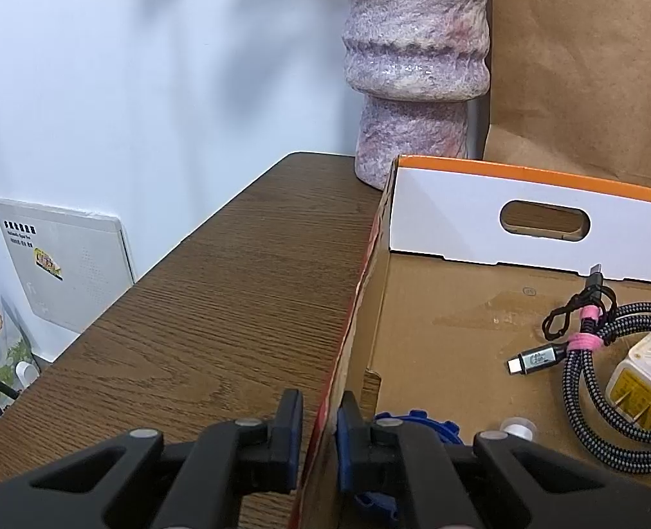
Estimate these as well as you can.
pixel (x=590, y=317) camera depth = 0.228 m
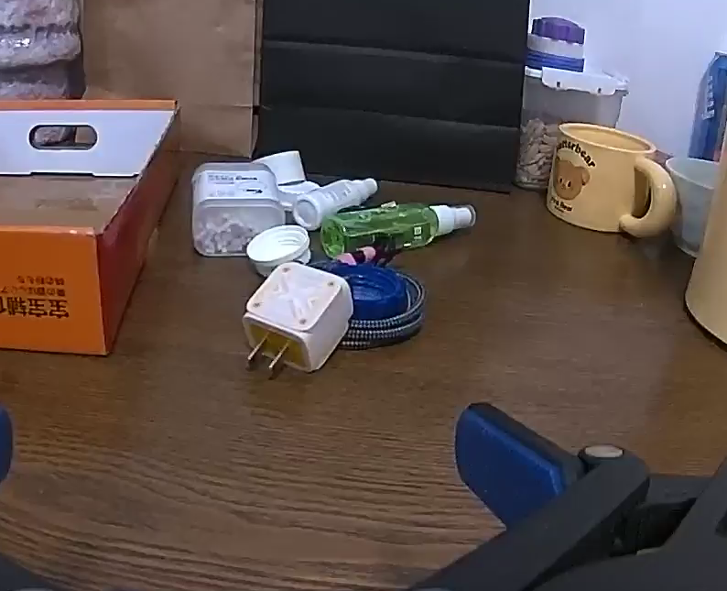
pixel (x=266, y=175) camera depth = 0.510 m
